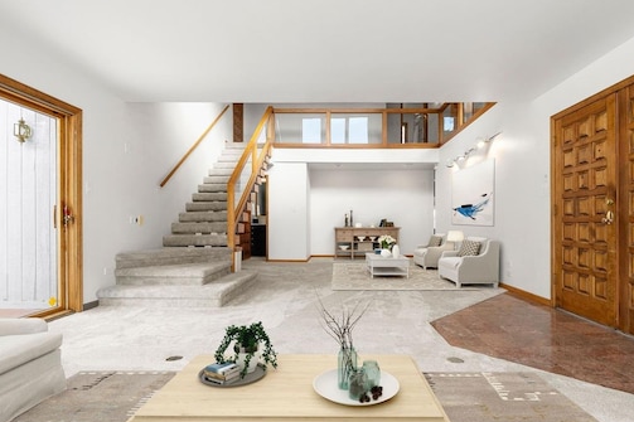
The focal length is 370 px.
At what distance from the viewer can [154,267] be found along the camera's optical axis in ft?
17.8

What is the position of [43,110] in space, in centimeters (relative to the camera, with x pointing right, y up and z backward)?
(-302, 111, -434)

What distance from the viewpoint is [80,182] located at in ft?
15.1

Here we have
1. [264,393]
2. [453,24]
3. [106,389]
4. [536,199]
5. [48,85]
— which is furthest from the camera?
[536,199]

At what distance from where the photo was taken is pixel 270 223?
10176mm

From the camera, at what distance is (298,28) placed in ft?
10.8

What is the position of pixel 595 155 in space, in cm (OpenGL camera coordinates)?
(302, 60, -377)

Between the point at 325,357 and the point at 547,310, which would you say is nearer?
the point at 325,357

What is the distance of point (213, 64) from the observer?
414cm

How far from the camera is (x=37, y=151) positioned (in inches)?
184

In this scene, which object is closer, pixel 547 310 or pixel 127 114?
pixel 547 310

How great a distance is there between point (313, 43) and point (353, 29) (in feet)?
1.51

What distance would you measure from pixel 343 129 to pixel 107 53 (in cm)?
672

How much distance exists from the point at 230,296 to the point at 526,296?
4228 mm

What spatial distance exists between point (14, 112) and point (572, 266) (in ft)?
22.5

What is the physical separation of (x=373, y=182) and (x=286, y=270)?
14.1ft

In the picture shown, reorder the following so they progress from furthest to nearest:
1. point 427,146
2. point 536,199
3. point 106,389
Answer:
point 427,146, point 536,199, point 106,389

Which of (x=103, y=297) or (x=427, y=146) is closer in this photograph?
(x=103, y=297)

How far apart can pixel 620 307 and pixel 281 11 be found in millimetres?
4197

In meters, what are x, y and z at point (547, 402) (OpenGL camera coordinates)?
(1.39, -1.15, -2.08)

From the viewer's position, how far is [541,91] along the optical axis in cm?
470

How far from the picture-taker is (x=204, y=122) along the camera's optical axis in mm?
8903

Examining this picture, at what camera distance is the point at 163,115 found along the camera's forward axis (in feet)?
22.8
